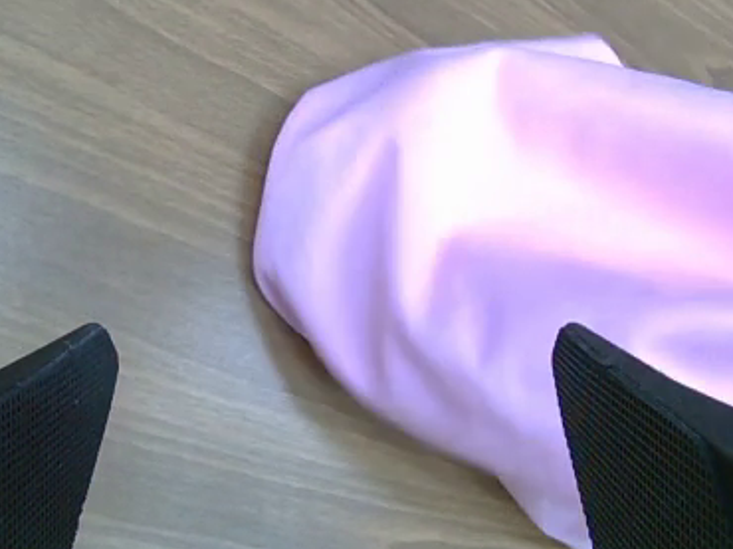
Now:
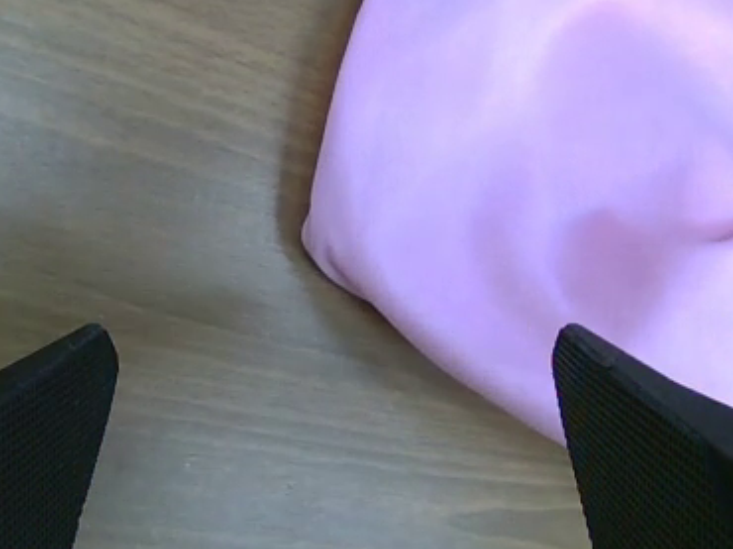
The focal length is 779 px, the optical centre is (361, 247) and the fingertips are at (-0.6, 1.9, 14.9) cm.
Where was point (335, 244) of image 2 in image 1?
[274, 270]
